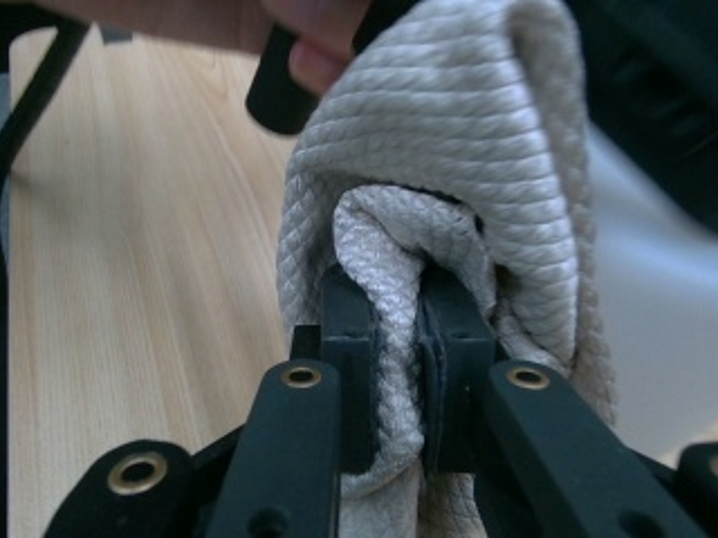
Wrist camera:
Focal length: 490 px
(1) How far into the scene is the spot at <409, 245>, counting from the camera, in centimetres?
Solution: around 9.1 cm
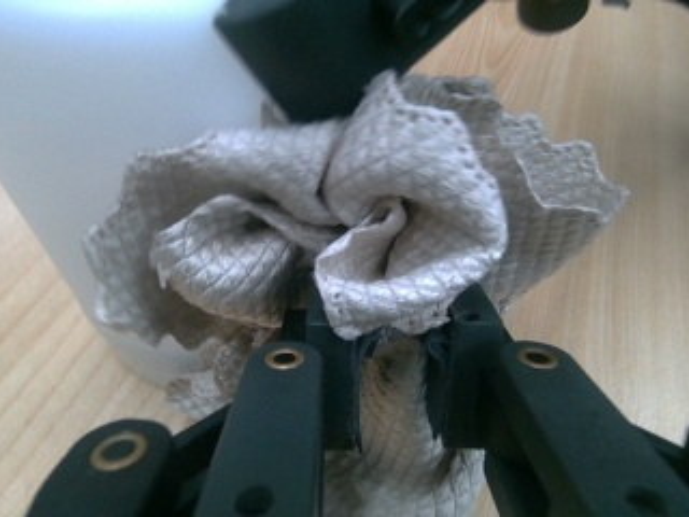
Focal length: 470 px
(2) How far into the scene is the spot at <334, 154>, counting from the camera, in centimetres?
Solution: around 7.6 cm
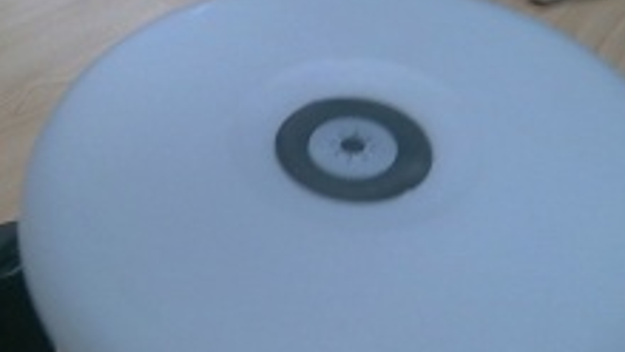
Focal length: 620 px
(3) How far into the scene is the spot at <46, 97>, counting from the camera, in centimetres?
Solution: around 26.9 cm
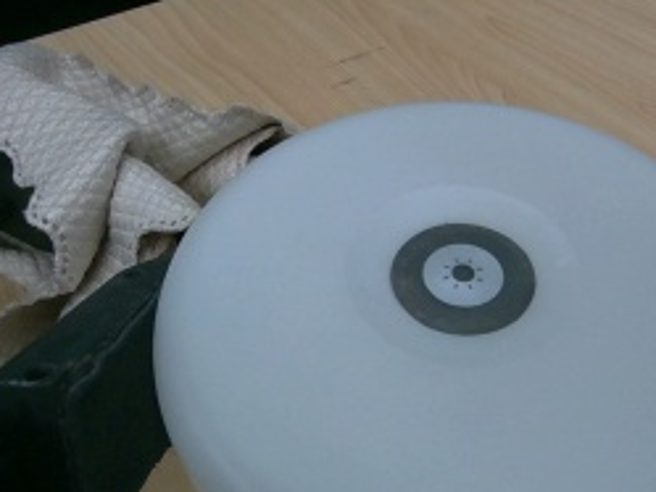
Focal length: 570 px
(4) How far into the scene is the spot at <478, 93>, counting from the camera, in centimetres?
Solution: around 30.9 cm
